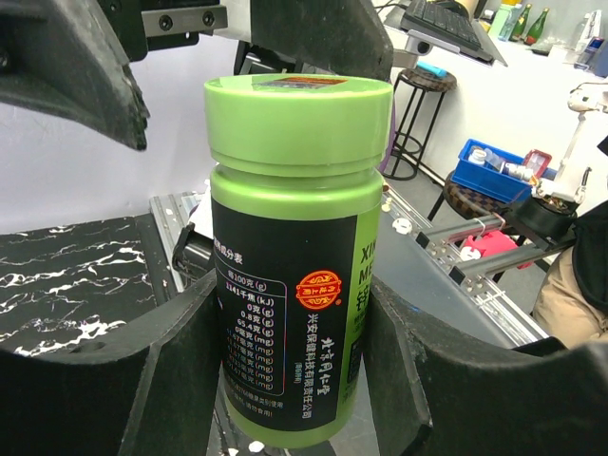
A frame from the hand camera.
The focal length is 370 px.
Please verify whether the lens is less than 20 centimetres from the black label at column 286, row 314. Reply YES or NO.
YES
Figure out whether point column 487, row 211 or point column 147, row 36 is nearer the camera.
point column 147, row 36
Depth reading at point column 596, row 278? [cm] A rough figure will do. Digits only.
78
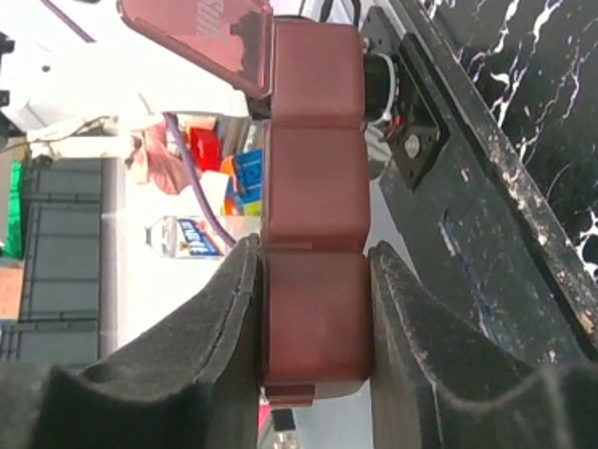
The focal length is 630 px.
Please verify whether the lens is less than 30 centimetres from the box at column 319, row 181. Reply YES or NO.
YES
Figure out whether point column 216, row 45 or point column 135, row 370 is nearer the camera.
point column 135, row 370
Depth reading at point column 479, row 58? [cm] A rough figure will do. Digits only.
45
